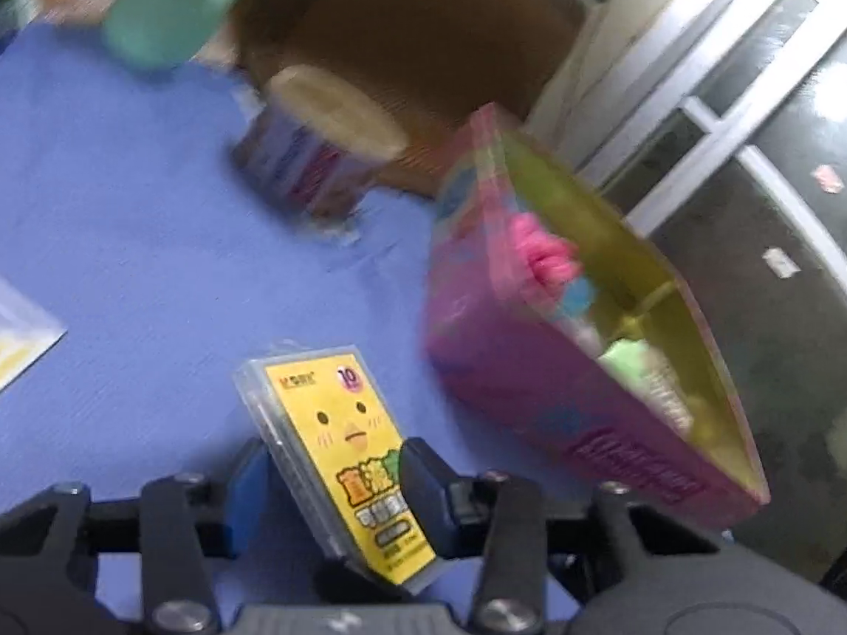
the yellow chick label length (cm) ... 7.6
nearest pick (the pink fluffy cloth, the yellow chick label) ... yellow chick label
